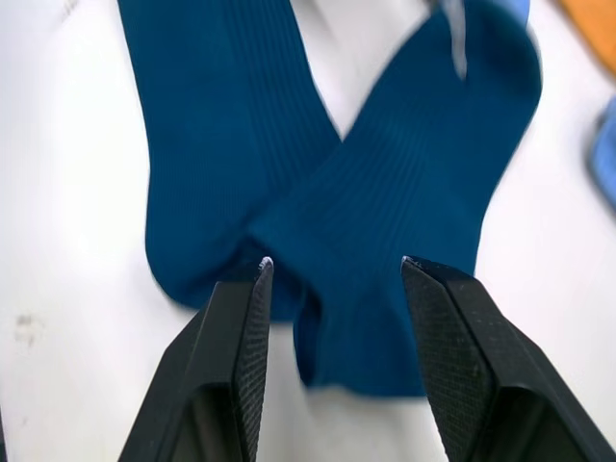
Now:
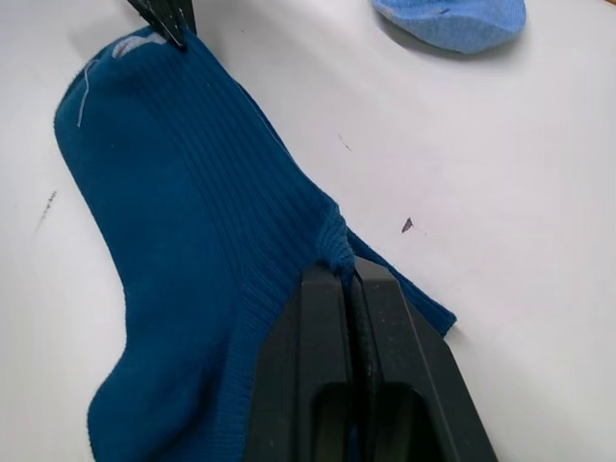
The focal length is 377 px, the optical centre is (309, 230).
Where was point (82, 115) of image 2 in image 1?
out of view
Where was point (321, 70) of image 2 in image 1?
out of view
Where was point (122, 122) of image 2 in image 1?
out of view
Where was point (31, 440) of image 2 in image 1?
[23, 216]
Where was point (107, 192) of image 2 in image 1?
[132, 23]
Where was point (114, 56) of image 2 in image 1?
out of view
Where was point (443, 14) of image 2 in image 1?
out of view
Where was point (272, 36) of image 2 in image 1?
out of view
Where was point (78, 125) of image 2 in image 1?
out of view
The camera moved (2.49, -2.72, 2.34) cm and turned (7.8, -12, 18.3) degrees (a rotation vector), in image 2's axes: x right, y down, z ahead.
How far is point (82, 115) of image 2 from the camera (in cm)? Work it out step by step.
In image 1: out of view, so can't triangulate
Estimated depth ≈ 16.6 cm
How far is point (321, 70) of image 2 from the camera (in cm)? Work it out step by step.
In image 1: out of view, so can't triangulate
Estimated depth ≈ 18.6 cm
